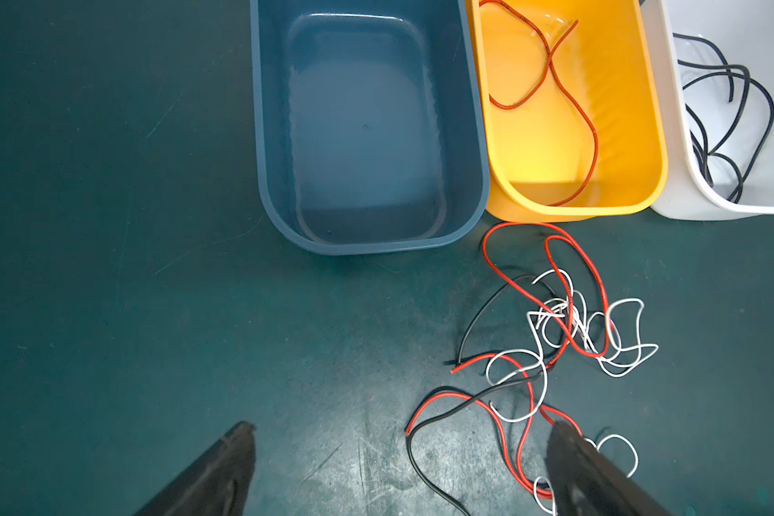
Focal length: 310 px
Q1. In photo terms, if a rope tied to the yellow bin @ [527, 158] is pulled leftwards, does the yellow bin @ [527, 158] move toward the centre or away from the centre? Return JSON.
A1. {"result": "toward the centre"}

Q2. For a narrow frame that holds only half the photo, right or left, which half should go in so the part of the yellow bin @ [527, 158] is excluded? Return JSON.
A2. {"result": "left"}

